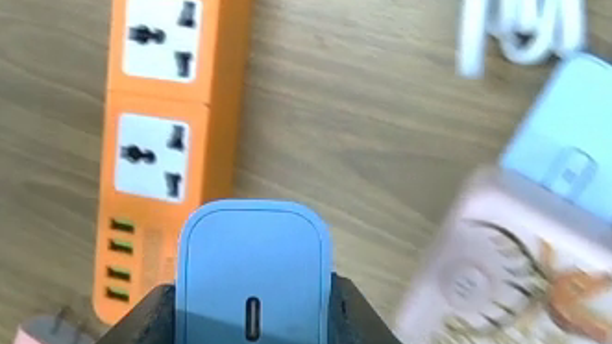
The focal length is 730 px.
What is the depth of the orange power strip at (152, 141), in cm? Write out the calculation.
Physical size ≈ 5.6 cm
Edges: (104, 138), (235, 147)
Size in the image = √((235 − 104)² + (147 − 138)²) = 131 px
Distance from the camera = focal length × physical size ÷ size in the image = 730 × 5.6 ÷ 131 = 31.2 cm
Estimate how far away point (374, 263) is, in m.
0.31
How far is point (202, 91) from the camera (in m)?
0.29
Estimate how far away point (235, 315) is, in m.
0.13
